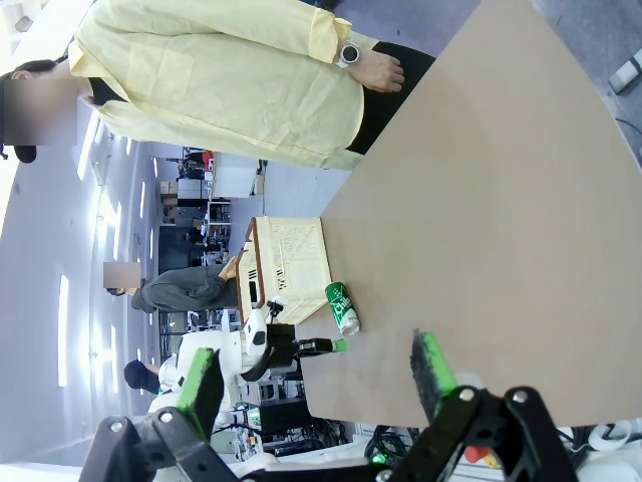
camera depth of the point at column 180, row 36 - 0.566 metres
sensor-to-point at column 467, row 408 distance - 0.089 metres
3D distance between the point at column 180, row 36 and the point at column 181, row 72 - 0.072 metres
